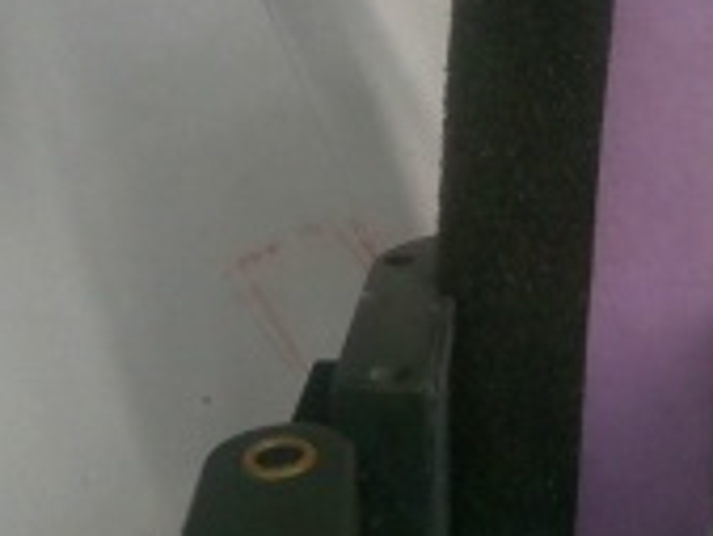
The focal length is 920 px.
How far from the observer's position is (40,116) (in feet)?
0.546

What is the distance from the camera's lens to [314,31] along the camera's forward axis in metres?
0.193

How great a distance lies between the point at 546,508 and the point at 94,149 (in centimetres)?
11.2

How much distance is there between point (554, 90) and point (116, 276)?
0.309 ft

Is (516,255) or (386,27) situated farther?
(386,27)

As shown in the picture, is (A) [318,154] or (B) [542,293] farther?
(A) [318,154]

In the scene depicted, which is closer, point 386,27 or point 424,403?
point 424,403

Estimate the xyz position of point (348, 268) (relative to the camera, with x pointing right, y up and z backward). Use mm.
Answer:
(-1, 0, -168)

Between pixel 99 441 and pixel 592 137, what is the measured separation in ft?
0.306

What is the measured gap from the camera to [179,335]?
154mm

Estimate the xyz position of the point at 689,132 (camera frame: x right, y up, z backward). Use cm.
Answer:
(3.0, 1.2, -7.8)

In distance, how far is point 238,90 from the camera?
0.591 ft

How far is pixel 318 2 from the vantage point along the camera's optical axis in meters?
0.197

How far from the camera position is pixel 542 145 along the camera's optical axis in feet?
0.273

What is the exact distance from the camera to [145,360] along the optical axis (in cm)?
15.1

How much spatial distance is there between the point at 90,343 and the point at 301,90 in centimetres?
6.5

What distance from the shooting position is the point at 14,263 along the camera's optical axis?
153 millimetres

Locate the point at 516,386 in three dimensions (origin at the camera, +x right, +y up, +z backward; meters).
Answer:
(0.015, -0.011, -0.083)

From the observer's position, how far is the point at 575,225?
0.268 ft
